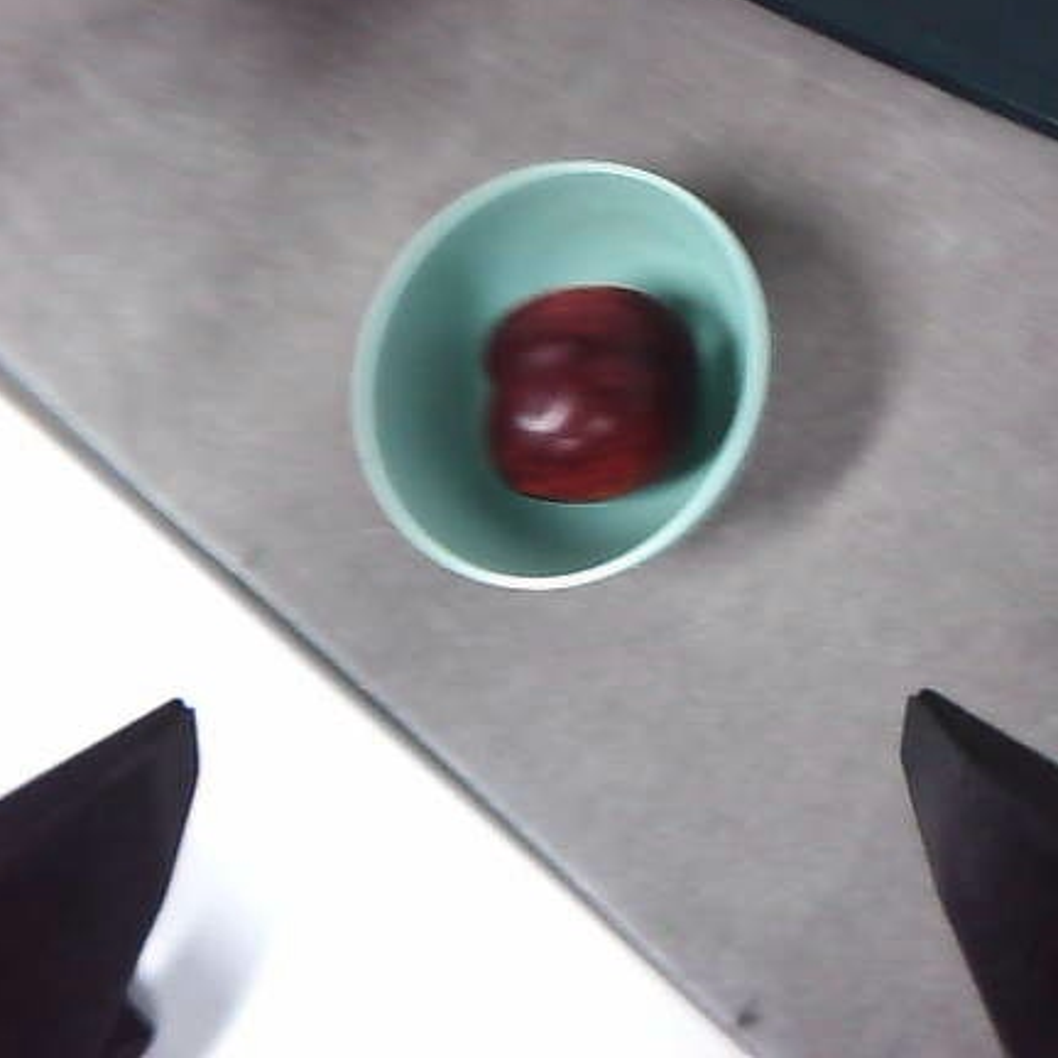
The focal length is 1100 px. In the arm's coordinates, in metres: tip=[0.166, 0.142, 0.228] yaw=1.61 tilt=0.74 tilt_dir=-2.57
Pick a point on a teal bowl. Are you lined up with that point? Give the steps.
Teal bowl: at (574, 224)
Spot straight below the gripper: (859, 744)
Gap right in the image ≈ -0.067 m
Gap up in the image ≈ 0.150 m
Image right, in the arm's axes = (cos(yaw), sin(yaw)) = (cos(1.61), sin(1.61)) = (-0.039, 0.999)
Image up, in the arm's axes = (-sin(yaw), cos(yaw)) = (-0.999, -0.039)
Move = gap right × image right + gap up × image up = -0.067 × (-0.039, 0.999) + 0.150 × (-0.999, -0.039) = (-0.147, -0.073) m
Goal = tip + move = (0.166, 0.142) + (-0.147, -0.073) = (0.019, 0.069) m
Length of the move = √((-0.147)² + (-0.073)²) = 0.164 m
Lined up (within 0.02 m)? 0.164 ≥ 0.02, so no
